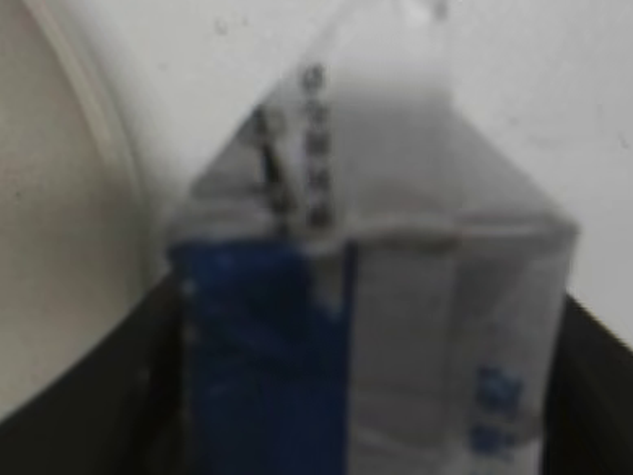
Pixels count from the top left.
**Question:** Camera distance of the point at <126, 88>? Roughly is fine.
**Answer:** 16 centimeters

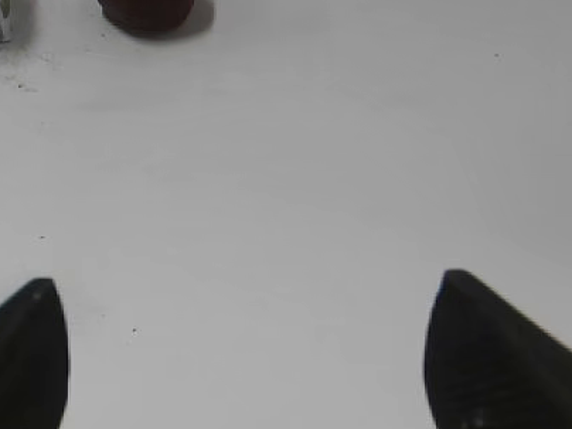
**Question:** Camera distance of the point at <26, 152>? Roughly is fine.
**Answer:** 40 centimeters

